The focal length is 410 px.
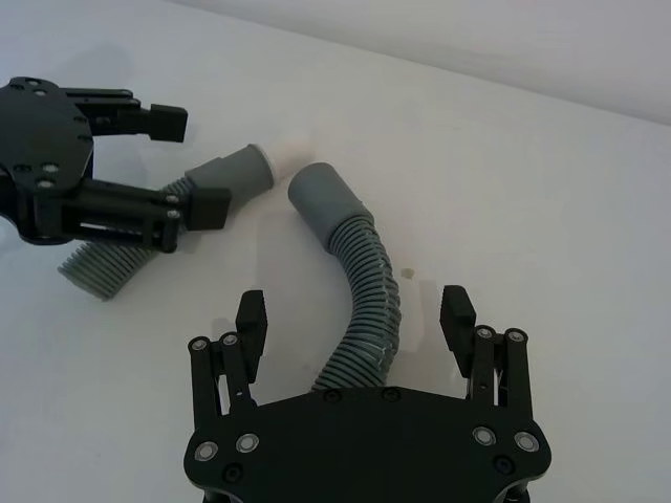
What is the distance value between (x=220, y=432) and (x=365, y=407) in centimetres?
3.8

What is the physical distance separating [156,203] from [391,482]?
4.76 inches

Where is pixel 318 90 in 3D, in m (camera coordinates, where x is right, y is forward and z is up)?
(-0.013, 0.271, 0.106)

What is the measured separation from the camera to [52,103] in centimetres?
15.8

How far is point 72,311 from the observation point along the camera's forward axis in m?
0.189

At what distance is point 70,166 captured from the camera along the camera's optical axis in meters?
0.137

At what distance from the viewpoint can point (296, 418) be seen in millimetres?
107

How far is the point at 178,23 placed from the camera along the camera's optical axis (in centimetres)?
31.5

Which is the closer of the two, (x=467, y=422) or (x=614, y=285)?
(x=467, y=422)

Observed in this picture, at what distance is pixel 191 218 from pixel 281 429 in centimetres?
10.5

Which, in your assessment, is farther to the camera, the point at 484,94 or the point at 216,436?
the point at 484,94

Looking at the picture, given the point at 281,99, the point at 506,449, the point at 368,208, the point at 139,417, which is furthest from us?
the point at 281,99

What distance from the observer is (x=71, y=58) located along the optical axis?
0.945 feet

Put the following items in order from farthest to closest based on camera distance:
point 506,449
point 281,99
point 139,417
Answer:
point 281,99 > point 139,417 > point 506,449

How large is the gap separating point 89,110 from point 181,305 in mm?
93

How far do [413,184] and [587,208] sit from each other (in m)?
0.094

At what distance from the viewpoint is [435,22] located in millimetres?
284

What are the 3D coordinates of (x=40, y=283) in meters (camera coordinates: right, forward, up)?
(-0.143, 0.197, -0.016)

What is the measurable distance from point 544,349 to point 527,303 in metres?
0.022

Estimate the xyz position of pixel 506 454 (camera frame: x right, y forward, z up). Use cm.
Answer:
(4.0, 9.7, -4.8)

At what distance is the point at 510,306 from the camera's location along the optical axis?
0.191 meters

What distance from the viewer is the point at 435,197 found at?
0.734ft
